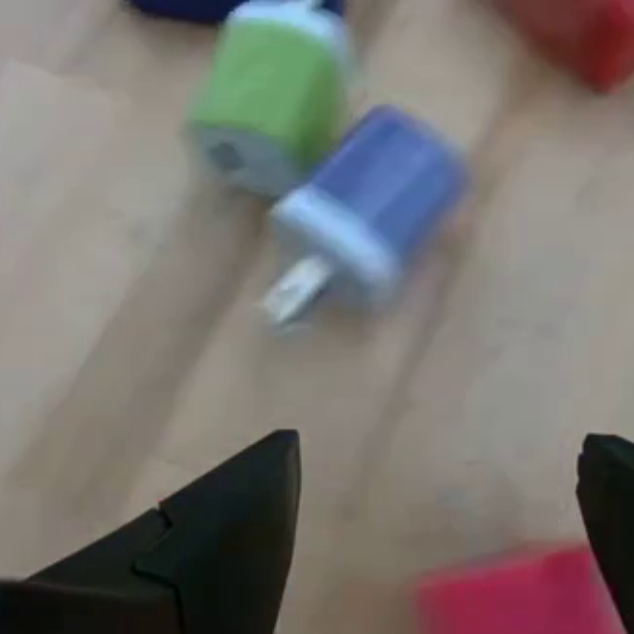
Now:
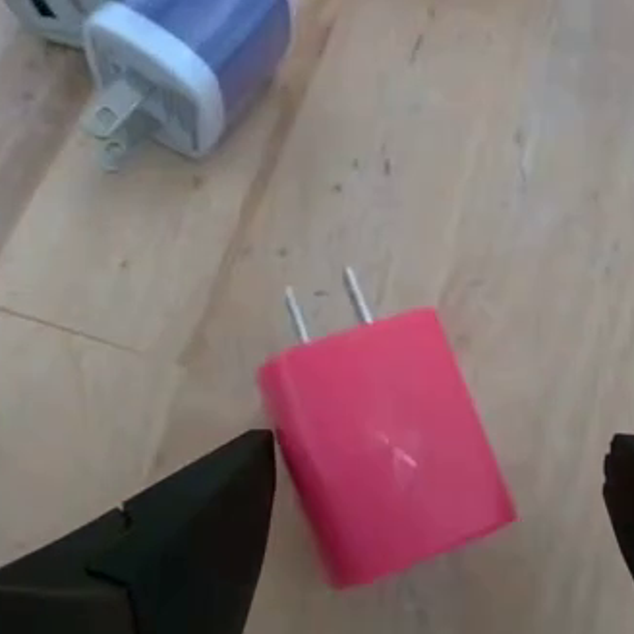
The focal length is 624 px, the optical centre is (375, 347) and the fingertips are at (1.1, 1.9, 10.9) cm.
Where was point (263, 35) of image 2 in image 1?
[441, 205]
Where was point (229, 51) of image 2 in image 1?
[409, 230]
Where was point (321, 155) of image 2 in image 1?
[483, 311]
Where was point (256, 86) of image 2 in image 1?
[426, 243]
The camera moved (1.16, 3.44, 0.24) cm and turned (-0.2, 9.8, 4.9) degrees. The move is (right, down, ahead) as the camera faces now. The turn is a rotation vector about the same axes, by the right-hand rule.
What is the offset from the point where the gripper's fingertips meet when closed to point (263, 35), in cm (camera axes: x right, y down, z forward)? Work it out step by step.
In image 1: (441, 205)
Lens distortion: small
Without the rotation = (441, 205) rotated by (0.2, -9.8, -4.9) degrees = (322, 202)
Parallax in y = 202 - 35 = 167 px
Pixels from centre = 202 - 347 = -145 px
Depth = (focal length · move down - pixels from centre · move ahead) / parallax = (624 · 3.44 - (-145) · 0.24) / 167 = (2146.56 - (-34.8)) / 167 = 2181.36 / 167 = 13.1 cm
Right of the camera = (x - centre x) · depth / focal length = (263 - 375) · 13.1 / 624 = -2.4 cm
Down from the camera = (y - centre y) · depth / focal length = (35 - 347) · 13.1 / 624 = -6.5 cm
From the fingertips = (right, down, depth) - fingertips = (-2.4, -6.5, 13.1) - (1.1, 1.9, 10.9) = (-3.5, -8.4, 2.2) cm
Would the fingertips close on that exact spot? no
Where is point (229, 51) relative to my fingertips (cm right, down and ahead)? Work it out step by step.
In image 1: (409, 230)
Lens distortion: small
Without the rotation = (409, 230) rotated by (0.2, -9.8, -4.9) degrees = (292, 229)
Parallax in y = 229 - 51 = 178 px
Pixels from centre = 229 - 347 = -118 px
Depth = (focal length · move down - pixels from centre · move ahead) / parallax = (624 · 3.44 - (-118) · 0.24) / 178 = (2146.56 - (-28.32)) / 178 = 2174.88 / 178 = 12.2 cm
Right of the camera = (x - centre x) · depth / focal length = (229 - 375) · 12.2 / 624 = -2.9 cm
Down from the camera = (y - centre y) · depth / focal length = (51 - 347) · 12.2 / 624 = -5.8 cm
From the fingertips = (right, down, depth) - fingertips = (-2.9, -5.8, 12.2) - (1.1, 1.9, 10.9) = (-4.0, -7.7, 1.3) cm
Would the fingertips close on that exact spot? no
